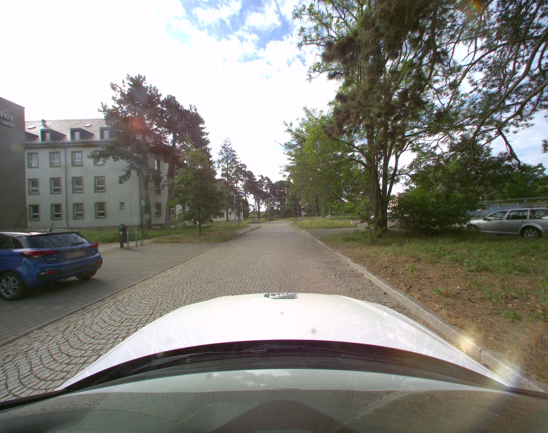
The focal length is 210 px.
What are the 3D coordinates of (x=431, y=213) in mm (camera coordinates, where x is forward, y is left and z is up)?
(9245, -6928, 65)

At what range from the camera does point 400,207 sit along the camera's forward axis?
1079 centimetres

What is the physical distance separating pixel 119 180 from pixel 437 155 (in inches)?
1325

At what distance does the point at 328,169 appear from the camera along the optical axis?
12652 mm

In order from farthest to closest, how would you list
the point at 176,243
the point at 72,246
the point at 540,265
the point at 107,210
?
the point at 107,210 → the point at 176,243 → the point at 72,246 → the point at 540,265

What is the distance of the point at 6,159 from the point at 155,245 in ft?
40.7

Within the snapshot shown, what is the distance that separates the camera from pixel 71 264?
5.06 metres

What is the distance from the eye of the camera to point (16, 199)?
14.7 metres

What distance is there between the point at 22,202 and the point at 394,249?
24.0m

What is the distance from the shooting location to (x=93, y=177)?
27207 millimetres

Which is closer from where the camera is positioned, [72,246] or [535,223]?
[72,246]

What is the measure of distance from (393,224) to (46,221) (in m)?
40.6

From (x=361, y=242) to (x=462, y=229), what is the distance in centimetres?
574

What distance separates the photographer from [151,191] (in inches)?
1180

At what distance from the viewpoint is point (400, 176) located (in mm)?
13365

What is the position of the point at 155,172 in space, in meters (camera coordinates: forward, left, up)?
(21.89, 13.01, 4.49)

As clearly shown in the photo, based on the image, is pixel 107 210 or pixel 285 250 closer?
pixel 285 250

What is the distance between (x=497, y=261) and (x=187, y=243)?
14715 millimetres

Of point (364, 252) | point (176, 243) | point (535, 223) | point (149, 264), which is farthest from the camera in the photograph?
point (176, 243)

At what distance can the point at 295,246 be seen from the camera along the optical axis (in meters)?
10.4

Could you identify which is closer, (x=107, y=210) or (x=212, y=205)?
(x=212, y=205)

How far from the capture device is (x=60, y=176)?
27392 mm

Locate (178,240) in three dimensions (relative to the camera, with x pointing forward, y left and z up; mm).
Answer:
(14357, 6963, -1762)
